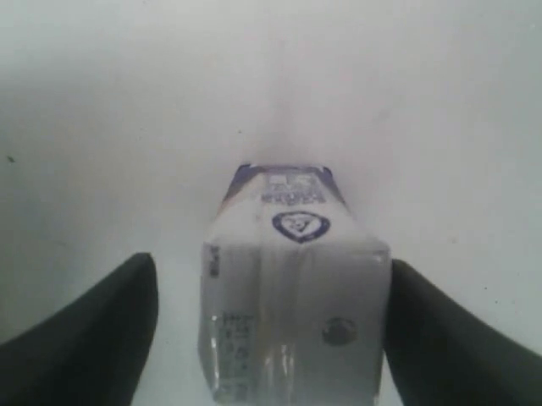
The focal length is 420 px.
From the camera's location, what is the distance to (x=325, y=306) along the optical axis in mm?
92

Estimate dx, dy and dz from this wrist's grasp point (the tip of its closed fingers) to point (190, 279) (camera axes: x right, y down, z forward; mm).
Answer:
(-39, 14, 85)

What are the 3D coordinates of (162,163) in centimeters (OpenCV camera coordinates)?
(-5.1, -1.0, 19.6)

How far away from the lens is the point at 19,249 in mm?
202

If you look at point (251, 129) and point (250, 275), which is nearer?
point (250, 275)

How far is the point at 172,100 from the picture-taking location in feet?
0.627

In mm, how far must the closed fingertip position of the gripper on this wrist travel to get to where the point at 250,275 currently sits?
33

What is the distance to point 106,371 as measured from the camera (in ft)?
0.286

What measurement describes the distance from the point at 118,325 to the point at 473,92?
17.6 centimetres

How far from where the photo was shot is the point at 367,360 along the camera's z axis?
3.75 inches

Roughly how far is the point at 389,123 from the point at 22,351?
0.167 m

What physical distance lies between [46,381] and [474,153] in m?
0.190

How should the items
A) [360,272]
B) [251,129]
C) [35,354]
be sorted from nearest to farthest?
[35,354] < [360,272] < [251,129]

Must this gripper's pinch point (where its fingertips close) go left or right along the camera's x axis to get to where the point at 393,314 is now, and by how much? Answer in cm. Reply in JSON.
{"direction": "right", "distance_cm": 3.2}

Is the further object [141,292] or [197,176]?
[197,176]

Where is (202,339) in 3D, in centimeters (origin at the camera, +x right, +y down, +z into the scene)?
(-1.6, 3.6, 9.7)

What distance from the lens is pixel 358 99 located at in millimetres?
191

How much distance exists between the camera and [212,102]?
191 millimetres

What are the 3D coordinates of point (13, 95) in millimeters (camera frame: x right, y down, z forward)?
(-116, -41, 190)

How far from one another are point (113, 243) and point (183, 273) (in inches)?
1.44

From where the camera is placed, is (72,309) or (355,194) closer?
(72,309)

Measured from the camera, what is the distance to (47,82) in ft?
0.622

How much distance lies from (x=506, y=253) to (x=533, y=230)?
0.65 inches

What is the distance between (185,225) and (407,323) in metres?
0.126

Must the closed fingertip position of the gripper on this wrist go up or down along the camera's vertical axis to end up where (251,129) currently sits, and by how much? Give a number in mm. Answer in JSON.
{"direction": "up", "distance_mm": 58}

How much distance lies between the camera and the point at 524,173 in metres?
0.197

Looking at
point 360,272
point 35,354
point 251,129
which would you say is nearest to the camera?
point 35,354
